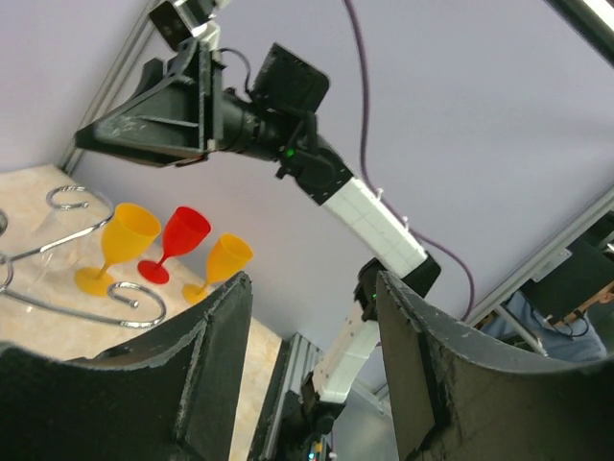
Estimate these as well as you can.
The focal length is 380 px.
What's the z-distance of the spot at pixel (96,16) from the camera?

69.9cm

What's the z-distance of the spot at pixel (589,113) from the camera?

78.5cm

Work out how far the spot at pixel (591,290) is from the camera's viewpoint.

93.6cm

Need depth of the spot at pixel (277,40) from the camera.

79.3cm

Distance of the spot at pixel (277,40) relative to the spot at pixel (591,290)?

96.7cm

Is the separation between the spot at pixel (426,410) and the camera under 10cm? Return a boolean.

True

